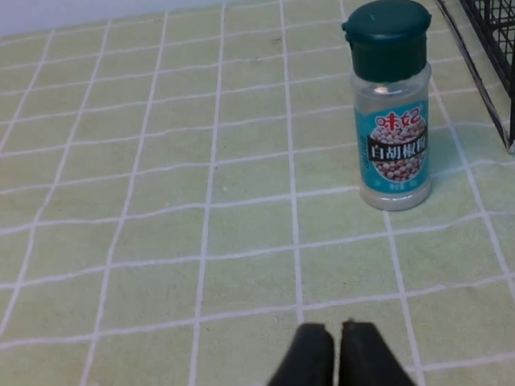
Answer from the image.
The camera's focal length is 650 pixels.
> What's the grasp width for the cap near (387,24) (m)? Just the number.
0.034
